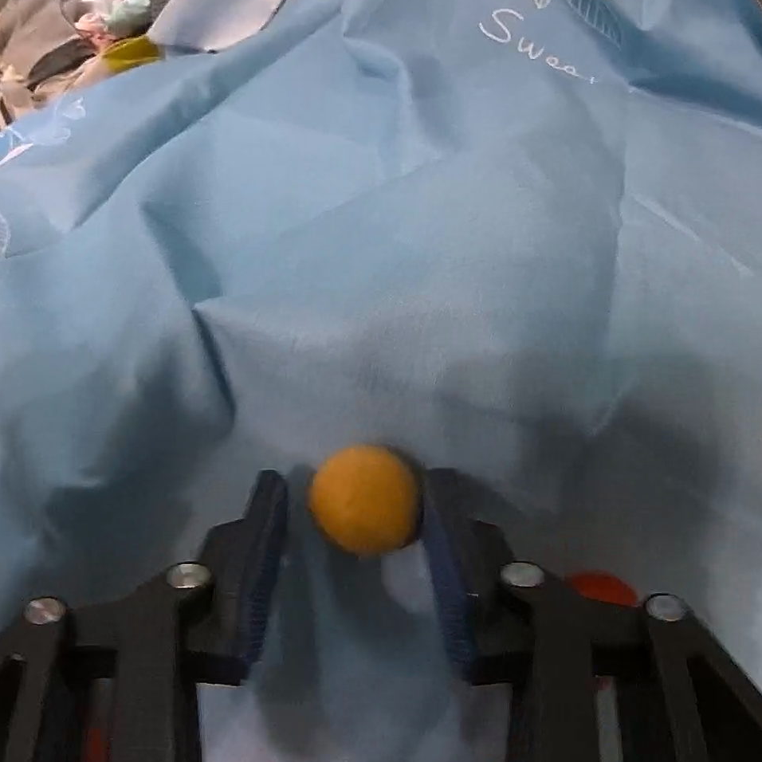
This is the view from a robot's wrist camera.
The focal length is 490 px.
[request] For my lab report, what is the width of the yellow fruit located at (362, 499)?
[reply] about 2.5 centimetres
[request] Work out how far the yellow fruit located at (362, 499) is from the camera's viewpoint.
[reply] about 10.6 centimetres
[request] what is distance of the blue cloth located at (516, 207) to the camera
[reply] about 13.7 centimetres
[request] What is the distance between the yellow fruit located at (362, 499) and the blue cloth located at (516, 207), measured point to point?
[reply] about 9.5 centimetres
